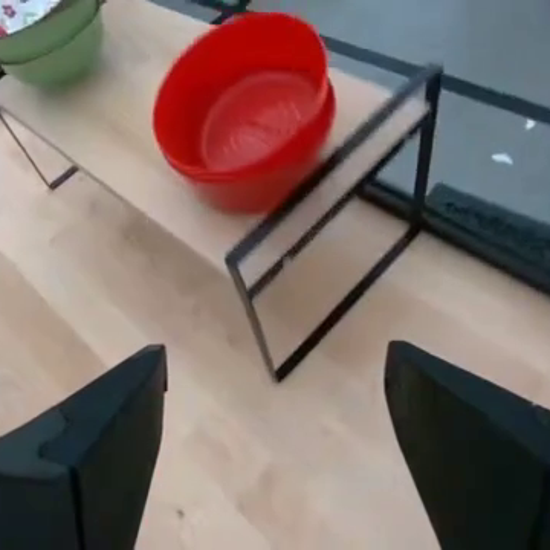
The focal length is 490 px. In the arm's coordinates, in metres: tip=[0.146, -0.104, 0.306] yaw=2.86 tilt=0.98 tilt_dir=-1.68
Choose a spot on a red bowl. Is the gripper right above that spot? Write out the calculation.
Red bowl: pixel (240, 104)
Where the gripper would land: (340, 533)
Offset right in the picture ≈ -0.030 m
Offset up in the picture ≈ 0.257 m
Picture right, in the arm's axes = (cos(yaw), sin(yaw)) = (cos(2.86), sin(2.86)) = (-0.961, 0.278)
Picture up, in the arm's axes = (-sin(yaw), cos(yaw)) = (-0.278, -0.961)
Move = offset right × picture right + offset up × picture up = -0.030 × (-0.961, 0.278) + 0.257 × (-0.278, -0.961) = (-0.043, -0.255) m
Goal = tip + move = (0.146, -0.104) + (-0.043, -0.255) = (0.103, -0.359) m
Length of the move = √((-0.043)² + (-0.255)²) = 0.259 m
Lined up (within 0.02 m)? 0.259 ≥ 0.02, so no
